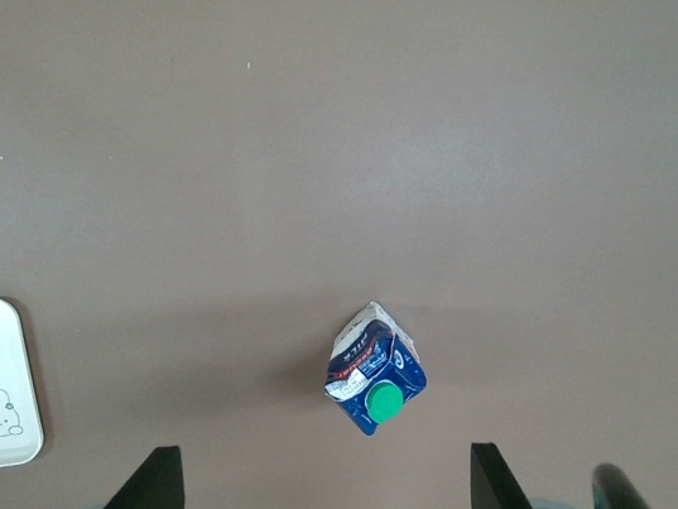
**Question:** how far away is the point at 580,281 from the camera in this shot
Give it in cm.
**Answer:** approximately 61.3 cm

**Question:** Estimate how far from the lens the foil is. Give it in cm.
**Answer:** can't see any foil

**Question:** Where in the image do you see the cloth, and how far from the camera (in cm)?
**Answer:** not found

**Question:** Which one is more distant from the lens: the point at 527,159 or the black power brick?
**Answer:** not in view

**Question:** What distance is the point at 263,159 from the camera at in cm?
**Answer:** approximately 61.5 cm

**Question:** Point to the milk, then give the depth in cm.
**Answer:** 376,373, 42.4 cm

